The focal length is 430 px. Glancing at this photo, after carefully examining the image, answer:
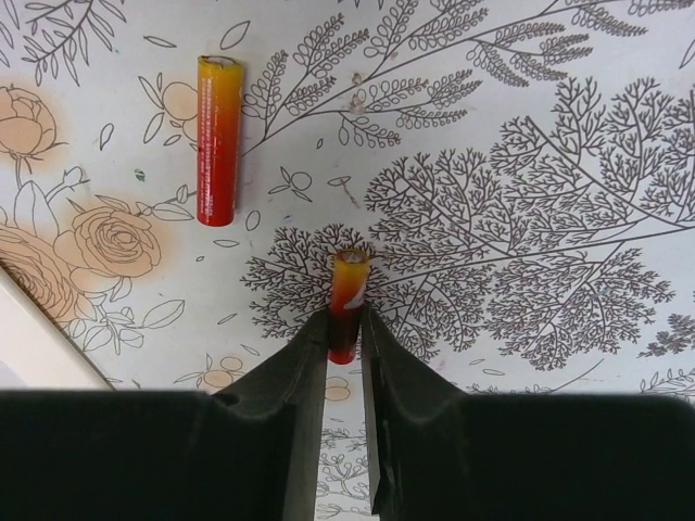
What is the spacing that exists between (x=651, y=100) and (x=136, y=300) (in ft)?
0.542

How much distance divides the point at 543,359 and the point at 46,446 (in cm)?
16.6

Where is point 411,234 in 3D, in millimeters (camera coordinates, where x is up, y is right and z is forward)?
(9, 19, 132)

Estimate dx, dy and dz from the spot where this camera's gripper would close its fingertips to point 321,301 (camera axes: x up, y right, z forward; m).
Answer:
(0.007, -0.008, -0.002)

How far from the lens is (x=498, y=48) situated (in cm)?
10.2

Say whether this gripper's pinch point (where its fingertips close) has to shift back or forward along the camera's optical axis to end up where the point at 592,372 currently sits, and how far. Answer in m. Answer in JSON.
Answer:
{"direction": "forward", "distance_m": 0.019}

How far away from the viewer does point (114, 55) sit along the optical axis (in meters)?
0.103

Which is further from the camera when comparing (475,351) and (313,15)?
(475,351)

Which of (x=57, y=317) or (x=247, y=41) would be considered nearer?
(x=247, y=41)

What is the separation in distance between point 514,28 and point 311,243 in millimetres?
78

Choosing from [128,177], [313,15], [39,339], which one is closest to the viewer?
[313,15]

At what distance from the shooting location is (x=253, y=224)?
0.426 feet

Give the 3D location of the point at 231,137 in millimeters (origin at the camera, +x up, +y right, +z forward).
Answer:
(32, -29, 107)

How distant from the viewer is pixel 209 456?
36mm

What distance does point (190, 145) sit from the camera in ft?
0.380

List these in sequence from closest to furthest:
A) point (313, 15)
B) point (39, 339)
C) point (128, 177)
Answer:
point (313, 15), point (128, 177), point (39, 339)

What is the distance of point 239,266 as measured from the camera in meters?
0.138

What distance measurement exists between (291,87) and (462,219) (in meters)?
0.062

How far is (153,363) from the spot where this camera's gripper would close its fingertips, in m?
0.078

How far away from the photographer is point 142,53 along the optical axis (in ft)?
0.337

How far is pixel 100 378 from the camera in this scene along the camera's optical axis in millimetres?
167

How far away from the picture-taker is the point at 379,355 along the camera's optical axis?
101 mm

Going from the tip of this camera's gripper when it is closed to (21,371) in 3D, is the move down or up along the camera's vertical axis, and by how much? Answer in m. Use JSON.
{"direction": "down", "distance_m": 0.021}

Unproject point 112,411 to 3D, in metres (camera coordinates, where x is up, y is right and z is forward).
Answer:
(-0.012, -0.019, 0.033)

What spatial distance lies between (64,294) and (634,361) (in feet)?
0.694
